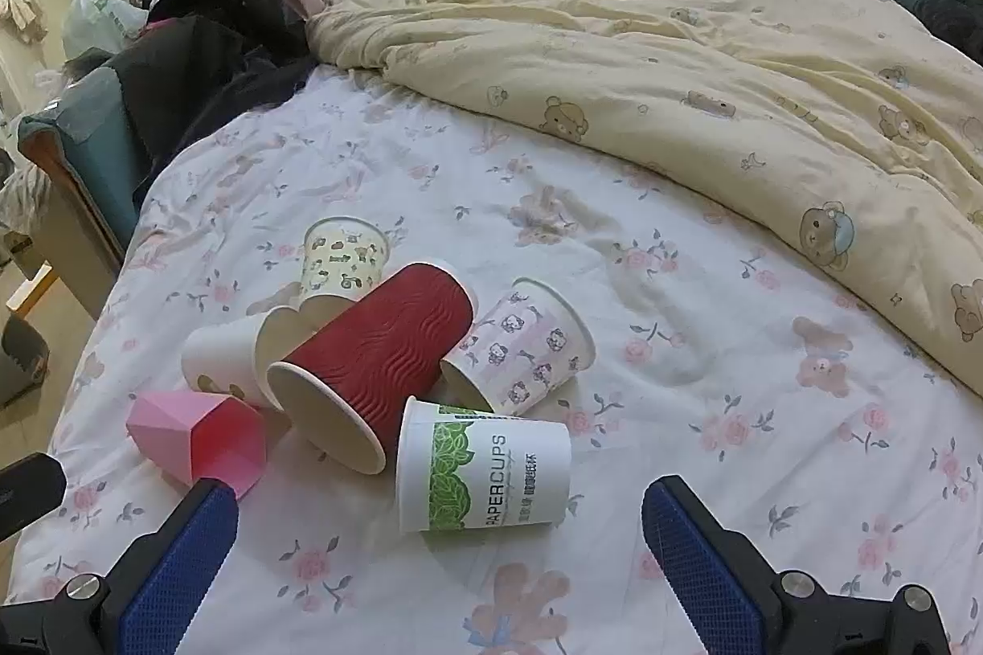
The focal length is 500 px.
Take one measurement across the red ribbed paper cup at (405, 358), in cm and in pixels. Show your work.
Actual span ≈ 13.6 cm
Opposite edges: (303, 434), (473, 308)
Span in pixels = √((473 − 303)² + (434 − 308)²) = 212 px
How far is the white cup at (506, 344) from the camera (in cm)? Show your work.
Actual span ≈ 5.8 cm
Opposite edges: (480, 318), (552, 390)
Span in pixels = √((552 − 480)² + (390 − 318)²) = 102 px
Depth = focal length × actual span / span in pixels = 500 × 5.8 / 102 = 28.4 cm
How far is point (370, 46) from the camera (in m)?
0.704
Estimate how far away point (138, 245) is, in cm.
50.8
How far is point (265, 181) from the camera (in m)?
0.539
